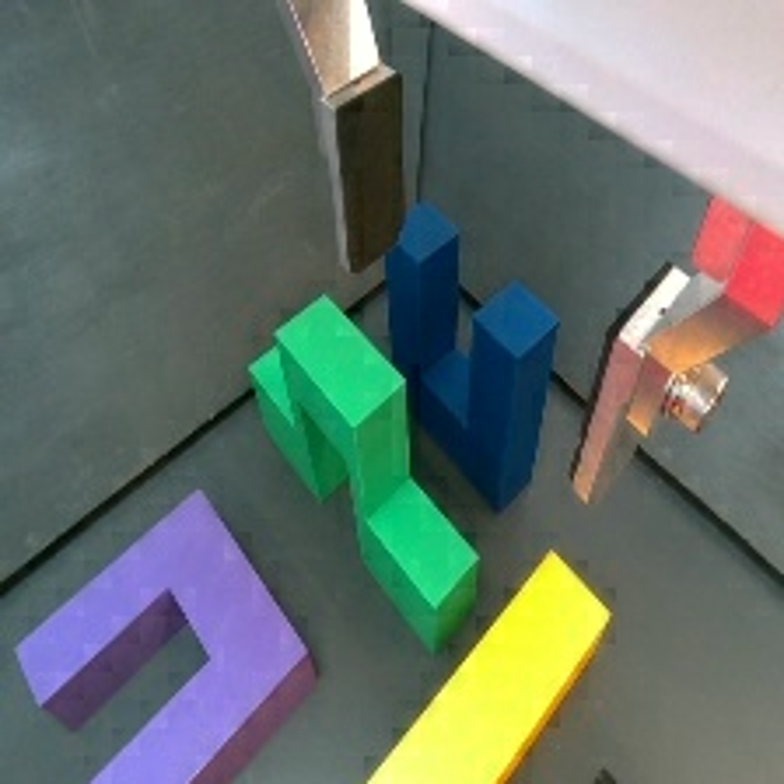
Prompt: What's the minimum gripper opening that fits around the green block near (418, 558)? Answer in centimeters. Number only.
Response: 4

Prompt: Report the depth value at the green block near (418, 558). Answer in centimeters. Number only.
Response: 26

